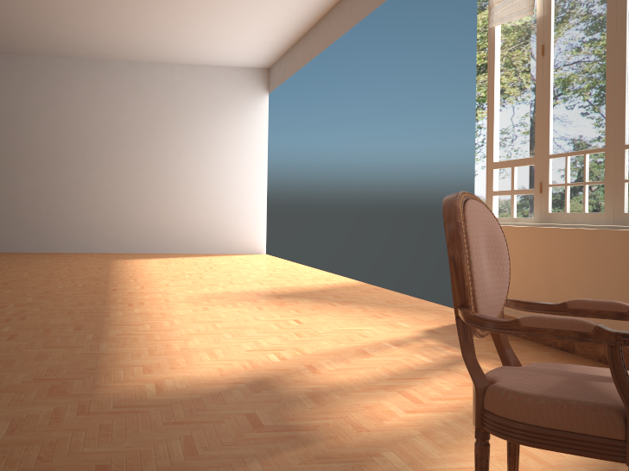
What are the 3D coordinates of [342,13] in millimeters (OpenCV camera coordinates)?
(403, -3203, 10956)

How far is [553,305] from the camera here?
2309 millimetres

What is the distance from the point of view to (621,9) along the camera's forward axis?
4.75 metres

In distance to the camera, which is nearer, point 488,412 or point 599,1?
point 488,412

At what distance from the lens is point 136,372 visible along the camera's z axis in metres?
4.07

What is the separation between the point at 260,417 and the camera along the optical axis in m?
3.25

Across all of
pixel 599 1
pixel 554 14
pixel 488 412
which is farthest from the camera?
pixel 554 14

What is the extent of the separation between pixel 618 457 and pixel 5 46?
1470 cm

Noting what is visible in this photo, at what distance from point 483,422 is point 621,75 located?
11.2ft

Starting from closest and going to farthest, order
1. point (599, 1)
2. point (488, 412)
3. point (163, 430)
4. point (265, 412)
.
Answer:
point (488, 412), point (163, 430), point (265, 412), point (599, 1)

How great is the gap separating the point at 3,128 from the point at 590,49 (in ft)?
42.1

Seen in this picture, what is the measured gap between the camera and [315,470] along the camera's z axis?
2.60 meters

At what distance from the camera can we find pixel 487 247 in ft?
7.18

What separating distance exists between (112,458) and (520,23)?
4673 millimetres

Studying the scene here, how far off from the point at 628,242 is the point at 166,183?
1246 centimetres

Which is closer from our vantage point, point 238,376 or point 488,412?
point 488,412

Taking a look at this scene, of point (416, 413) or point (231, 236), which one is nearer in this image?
point (416, 413)

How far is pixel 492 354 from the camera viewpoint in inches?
192

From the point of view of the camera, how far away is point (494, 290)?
2.18 m

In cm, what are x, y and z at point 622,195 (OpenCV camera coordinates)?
(186, -25, 475)

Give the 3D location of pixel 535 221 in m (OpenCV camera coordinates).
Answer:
(1.61, -0.11, 5.72)

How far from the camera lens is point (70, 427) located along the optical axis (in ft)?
9.85

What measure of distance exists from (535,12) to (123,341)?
3.81 m
